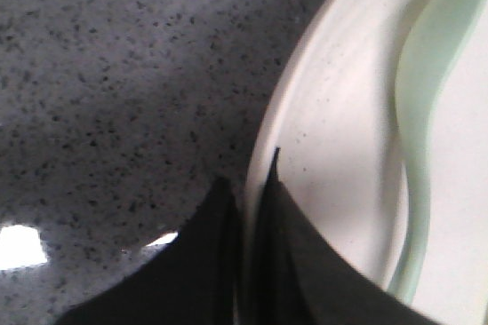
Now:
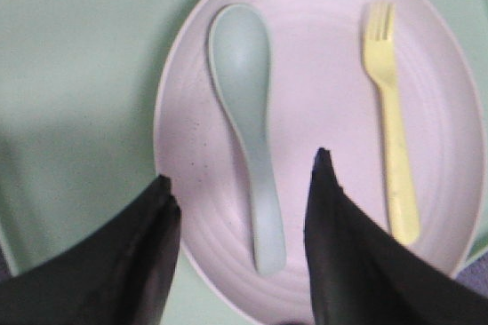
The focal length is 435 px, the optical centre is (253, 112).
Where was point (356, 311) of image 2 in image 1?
on the gripper
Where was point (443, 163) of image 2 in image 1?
out of view
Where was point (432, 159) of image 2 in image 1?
out of view
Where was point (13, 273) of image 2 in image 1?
out of view
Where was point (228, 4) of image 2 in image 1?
out of view
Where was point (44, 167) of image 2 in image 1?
out of view
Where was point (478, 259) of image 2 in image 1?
out of view
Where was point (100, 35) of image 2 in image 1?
out of view
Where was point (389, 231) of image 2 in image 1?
out of view
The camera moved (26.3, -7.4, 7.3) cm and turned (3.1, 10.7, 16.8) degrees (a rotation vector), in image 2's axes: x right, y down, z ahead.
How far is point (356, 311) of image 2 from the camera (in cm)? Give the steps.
Match in image 1: it moves with the camera, so can't triangulate
Depth ≈ 8.5 cm
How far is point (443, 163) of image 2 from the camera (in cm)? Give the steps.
Match in image 1: out of view, so can't triangulate
Depth ≈ 30.7 cm
